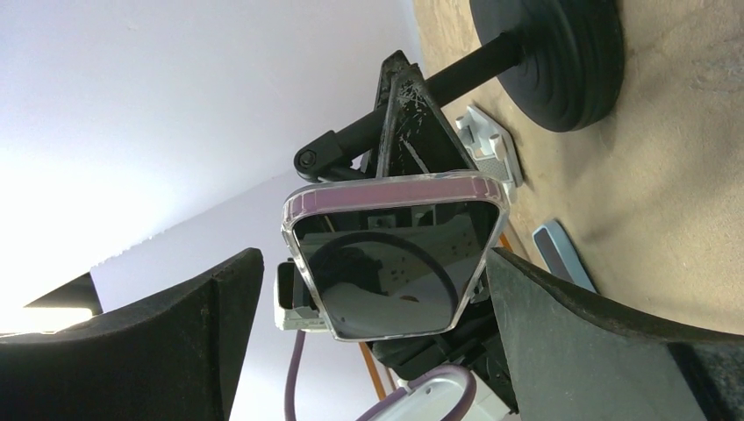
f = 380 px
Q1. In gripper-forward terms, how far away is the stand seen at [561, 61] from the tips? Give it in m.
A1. about 0.082 m

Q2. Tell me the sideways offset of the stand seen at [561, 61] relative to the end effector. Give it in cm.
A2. right 8.5 cm

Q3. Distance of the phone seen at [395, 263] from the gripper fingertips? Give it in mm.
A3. about 9 mm

